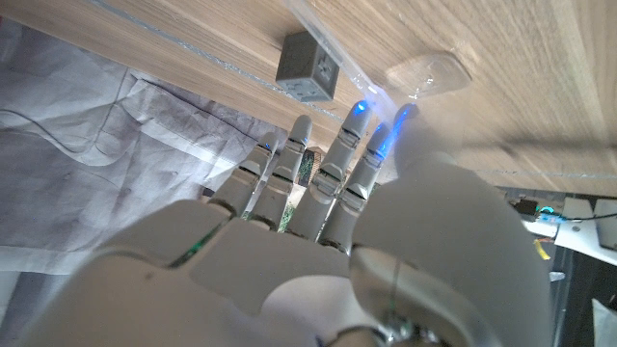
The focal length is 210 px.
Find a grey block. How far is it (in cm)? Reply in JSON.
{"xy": [307, 72], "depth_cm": 23.5}
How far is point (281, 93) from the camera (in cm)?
43.4
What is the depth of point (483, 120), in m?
0.34
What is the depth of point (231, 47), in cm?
31.4
